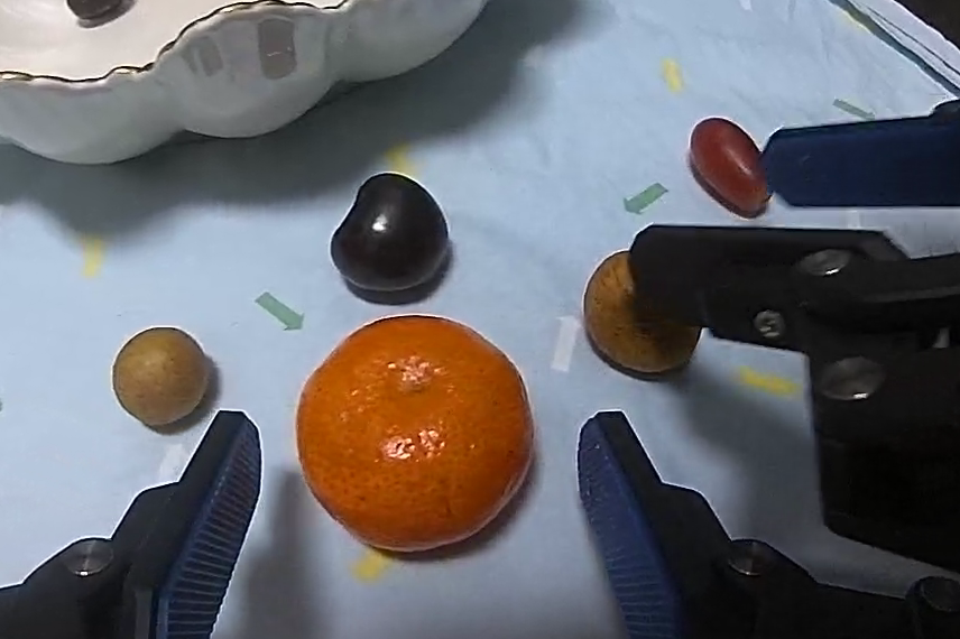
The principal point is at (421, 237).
Operator: Where would the dark plum be in the camera's coordinate system (x right, y down, z forward)? Give x, y, z in mm.
Robot: (-6, -3, 158)
Operator: Where would the large mandarin be in the camera's coordinate system (x right, y down, z forward)? Give x, y, z in mm.
Robot: (-1, 31, 110)
